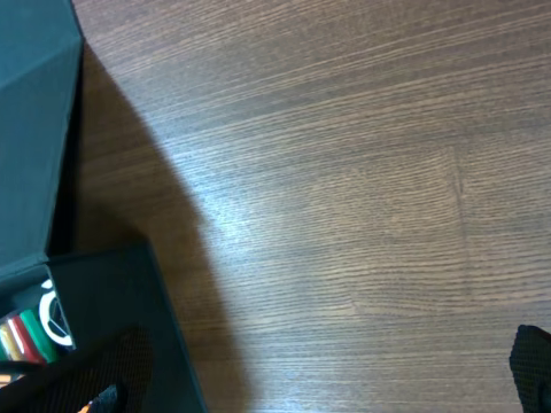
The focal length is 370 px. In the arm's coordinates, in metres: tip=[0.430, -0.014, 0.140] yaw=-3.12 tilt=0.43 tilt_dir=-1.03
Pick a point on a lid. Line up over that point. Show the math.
Lid: pixel (23, 32)
Spot straight below the gripper: (385, 245)
Gap right in the image: about -0.296 m
Gap up in the image: about 0.161 m
Image right, in the arm's axes = (cos(yaw), sin(yaw)) = (cos(-3.12), sin(-3.12)) = (-1.000, -0.022)
Image up, in the arm's axes = (-sin(yaw), cos(yaw)) = (0.022, -1.000)
Move = gap right * image right + gap up * image up = -0.296 * (-1.000, -0.022) + 0.161 * (0.022, -1.000) = (0.300, -0.154) m
Goal = tip + move = (0.430, -0.014) + (0.300, -0.154) = (0.730, -0.168) m
Distance to move = sqrt(0.300^2 + (-0.154)^2) = 0.337 m
Lined up already (within 0.02 m)? 0.337 >= 0.02, so no
